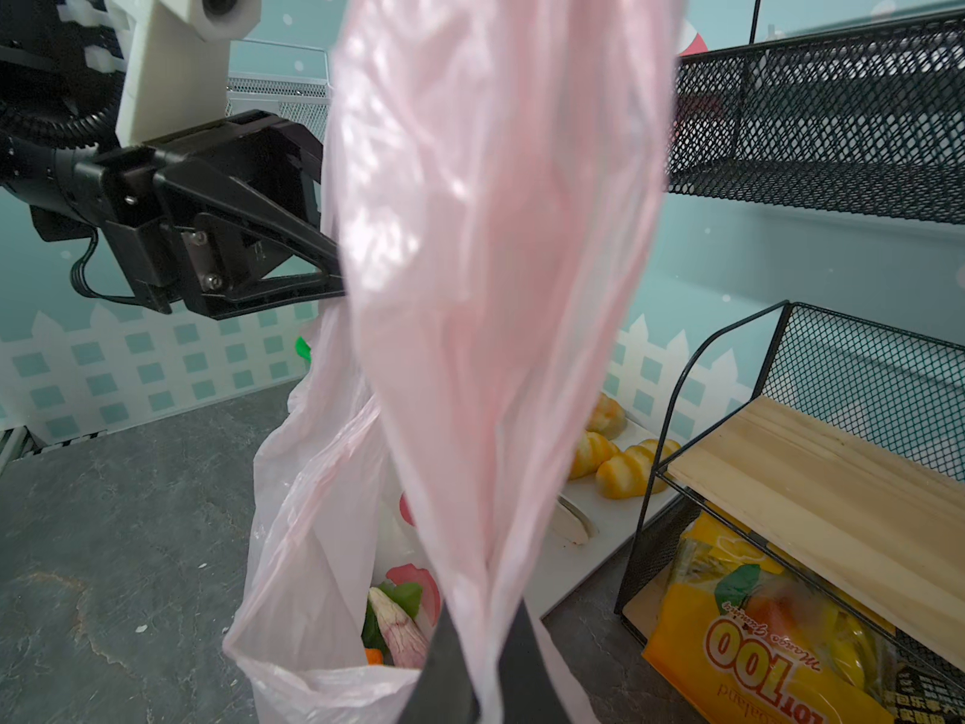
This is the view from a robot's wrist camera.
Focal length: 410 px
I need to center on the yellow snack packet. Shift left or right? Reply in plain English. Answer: Right.
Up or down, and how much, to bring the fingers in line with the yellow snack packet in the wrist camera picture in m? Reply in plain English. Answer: Offset is 0.199 m down.
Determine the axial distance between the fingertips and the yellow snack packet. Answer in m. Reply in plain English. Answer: Around 0.088 m to go.
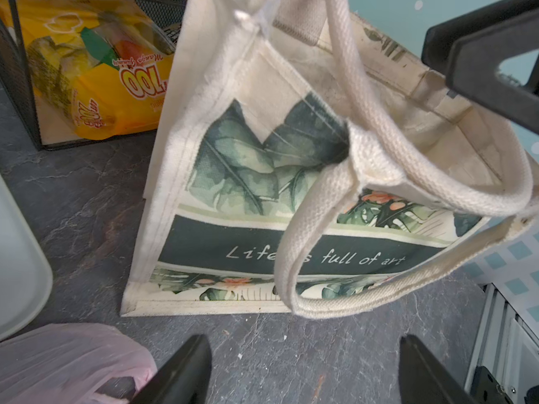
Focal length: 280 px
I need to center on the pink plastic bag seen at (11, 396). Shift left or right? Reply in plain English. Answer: Left.
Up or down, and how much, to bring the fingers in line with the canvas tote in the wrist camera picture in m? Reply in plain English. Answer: Offset is 0.060 m up.
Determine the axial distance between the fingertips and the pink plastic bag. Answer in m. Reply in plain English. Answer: Around 0.038 m to go.
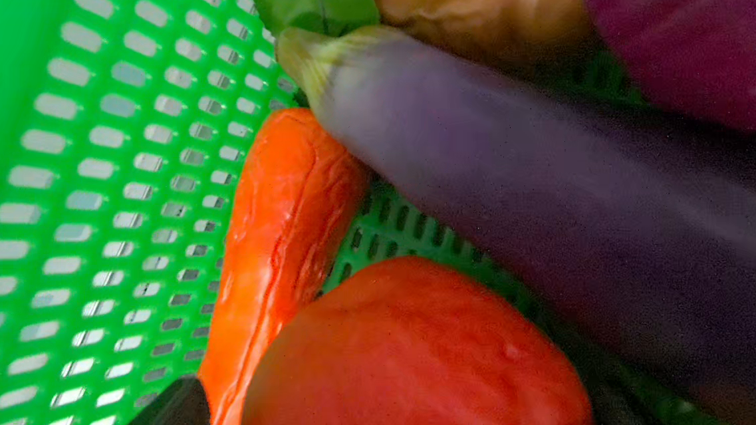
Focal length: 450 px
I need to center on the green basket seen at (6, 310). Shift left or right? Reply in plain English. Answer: Left.
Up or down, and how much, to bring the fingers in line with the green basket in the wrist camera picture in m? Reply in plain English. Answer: Offset is 0.019 m up.
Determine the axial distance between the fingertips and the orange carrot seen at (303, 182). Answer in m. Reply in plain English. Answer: Around 0.046 m to go.
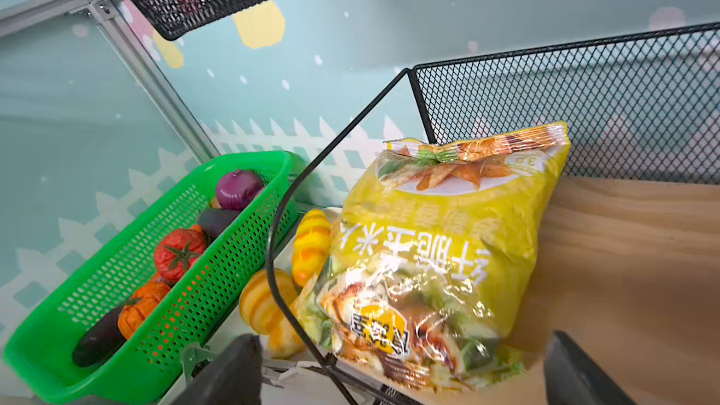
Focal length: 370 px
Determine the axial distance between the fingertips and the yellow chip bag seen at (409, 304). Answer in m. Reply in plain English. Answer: Around 0.053 m to go.
